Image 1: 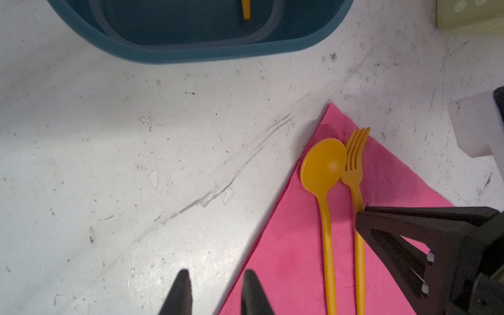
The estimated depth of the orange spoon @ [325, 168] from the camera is 22.6 centimetres.
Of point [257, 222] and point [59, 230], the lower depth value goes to point [59, 230].
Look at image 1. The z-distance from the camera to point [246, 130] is 20.9 centimetres.
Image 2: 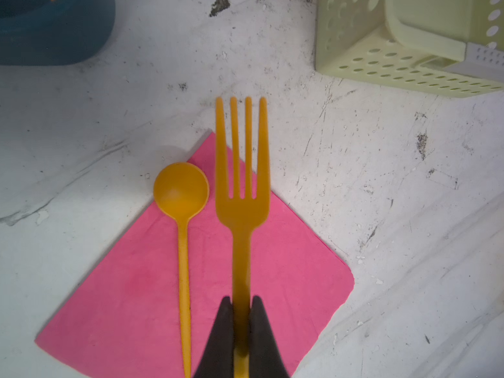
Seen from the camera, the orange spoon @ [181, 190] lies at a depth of 16.4 centimetres.
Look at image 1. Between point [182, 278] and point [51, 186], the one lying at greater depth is point [51, 186].
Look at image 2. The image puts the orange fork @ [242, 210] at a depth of 8.9 centimetres.
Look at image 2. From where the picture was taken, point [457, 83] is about 20.3 centimetres away.
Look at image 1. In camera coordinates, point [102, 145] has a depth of 16.9 centimetres.
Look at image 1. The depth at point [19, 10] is 13.9 centimetres.
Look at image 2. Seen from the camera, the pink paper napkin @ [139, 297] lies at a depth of 17.2 centimetres.
